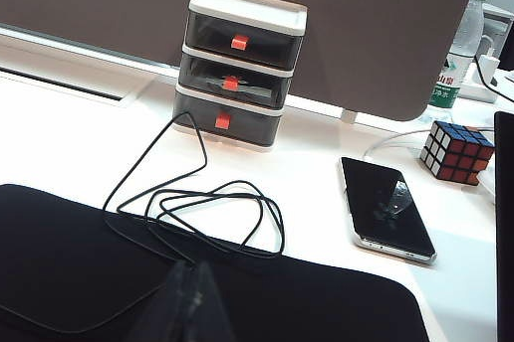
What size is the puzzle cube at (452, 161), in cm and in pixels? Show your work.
Physical span ≈ 7.6 cm
Opposite edges: (445, 180), (467, 127)
Apparent span = √((467 - 445)² + (180 - 127)²) = 57 px
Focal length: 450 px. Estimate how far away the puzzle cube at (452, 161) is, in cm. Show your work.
Distance from the camera = focal length · physical span / apparent span = 450 · 7.6 / 57 = 60.0 cm
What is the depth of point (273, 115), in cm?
52.8
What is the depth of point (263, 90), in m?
0.518
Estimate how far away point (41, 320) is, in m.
0.273
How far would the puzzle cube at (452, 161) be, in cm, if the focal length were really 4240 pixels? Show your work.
Distance from the camera = focal length · physical span / apparent span = 4240 · 7.6 / 57 = 565.3 cm
